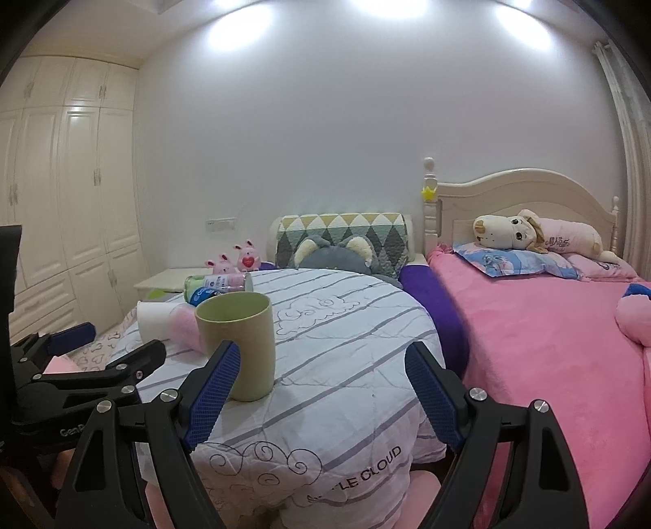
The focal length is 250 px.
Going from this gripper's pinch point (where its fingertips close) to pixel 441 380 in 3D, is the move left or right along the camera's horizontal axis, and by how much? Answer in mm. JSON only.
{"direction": "right", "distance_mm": 43}

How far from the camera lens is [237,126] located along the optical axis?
4.201 ft

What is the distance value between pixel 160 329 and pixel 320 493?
31.0 cm

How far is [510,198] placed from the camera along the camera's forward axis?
1047mm

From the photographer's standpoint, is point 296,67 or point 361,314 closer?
point 361,314

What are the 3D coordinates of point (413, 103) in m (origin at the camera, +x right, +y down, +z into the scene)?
(0.494, -0.941, 1.040)

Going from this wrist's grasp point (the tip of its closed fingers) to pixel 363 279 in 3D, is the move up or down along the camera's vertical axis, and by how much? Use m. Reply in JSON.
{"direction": "up", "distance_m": 0.036}

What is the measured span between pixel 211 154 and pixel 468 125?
5.117ft

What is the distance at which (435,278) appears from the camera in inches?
36.65

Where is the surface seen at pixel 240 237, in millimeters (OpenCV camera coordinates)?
(-515, -267, 1531)

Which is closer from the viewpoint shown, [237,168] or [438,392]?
[438,392]

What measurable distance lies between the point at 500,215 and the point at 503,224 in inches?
8.41

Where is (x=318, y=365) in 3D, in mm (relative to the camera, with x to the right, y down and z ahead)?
(-3, 102, 285)

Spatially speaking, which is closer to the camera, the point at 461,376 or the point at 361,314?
the point at 361,314

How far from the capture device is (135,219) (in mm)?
1678

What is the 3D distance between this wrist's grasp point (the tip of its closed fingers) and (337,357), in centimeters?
17.7

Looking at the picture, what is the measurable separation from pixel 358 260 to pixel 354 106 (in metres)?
0.854

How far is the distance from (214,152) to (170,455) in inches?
67.11

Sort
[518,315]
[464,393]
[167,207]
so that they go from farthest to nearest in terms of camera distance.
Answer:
1. [167,207]
2. [518,315]
3. [464,393]

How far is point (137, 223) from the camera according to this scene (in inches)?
67.00

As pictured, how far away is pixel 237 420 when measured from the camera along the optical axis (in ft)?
0.677

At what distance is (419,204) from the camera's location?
1231mm

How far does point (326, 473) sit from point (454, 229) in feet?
4.331

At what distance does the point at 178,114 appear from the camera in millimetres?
1309

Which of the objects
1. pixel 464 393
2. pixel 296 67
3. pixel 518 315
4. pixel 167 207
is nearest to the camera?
pixel 464 393

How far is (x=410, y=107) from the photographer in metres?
1.051

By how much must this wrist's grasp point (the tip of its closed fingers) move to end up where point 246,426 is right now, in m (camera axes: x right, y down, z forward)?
(-0.071, 0.102, 0.069)
